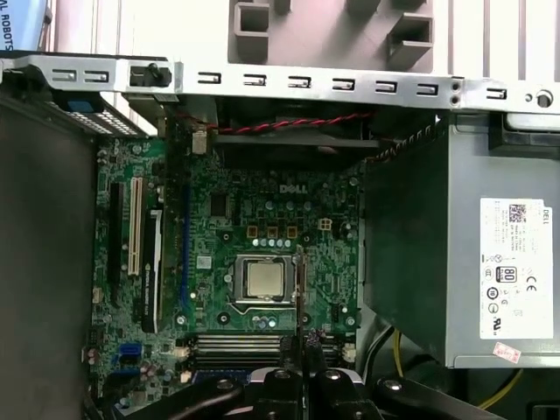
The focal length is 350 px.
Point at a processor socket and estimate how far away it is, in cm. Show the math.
Position in the image: (265, 277)
Opposite edges: (264, 255), (264, 304)
Size in pixels = 304 − 255 = 49 px
Actual size ≈ 4.5 cm
Depth = focal length × actual size / size in pixels = 350 × 4.5 / 49 = 32.1 cm
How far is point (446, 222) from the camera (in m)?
0.191
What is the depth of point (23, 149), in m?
0.225
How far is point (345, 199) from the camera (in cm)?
33.1
